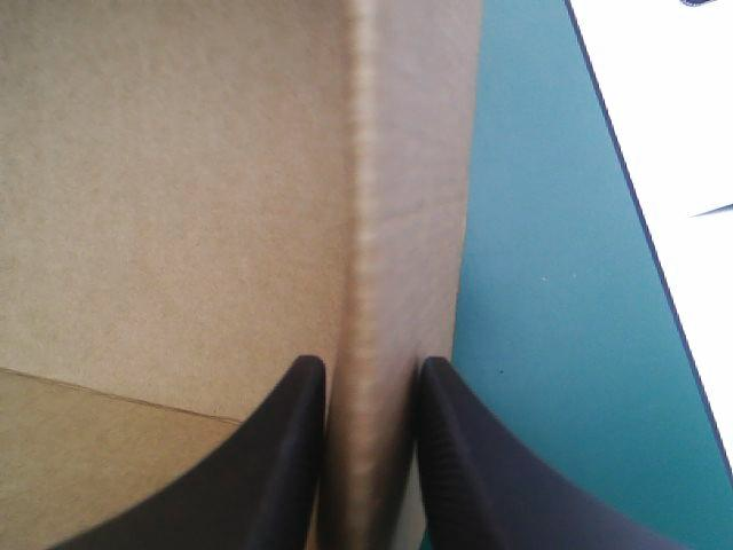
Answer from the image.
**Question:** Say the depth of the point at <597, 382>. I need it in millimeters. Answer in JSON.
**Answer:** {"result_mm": 249}

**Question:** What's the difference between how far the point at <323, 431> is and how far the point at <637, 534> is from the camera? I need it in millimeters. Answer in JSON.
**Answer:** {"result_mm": 49}

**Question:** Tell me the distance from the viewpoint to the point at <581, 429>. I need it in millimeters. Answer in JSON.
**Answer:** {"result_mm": 249}

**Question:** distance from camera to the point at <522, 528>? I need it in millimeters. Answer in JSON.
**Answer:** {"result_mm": 64}

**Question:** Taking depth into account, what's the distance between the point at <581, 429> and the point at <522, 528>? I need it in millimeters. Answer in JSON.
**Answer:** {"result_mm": 207}

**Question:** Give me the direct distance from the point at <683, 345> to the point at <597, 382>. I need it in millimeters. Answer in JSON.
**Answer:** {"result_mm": 40}

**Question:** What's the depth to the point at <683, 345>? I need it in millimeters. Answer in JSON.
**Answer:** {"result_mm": 247}

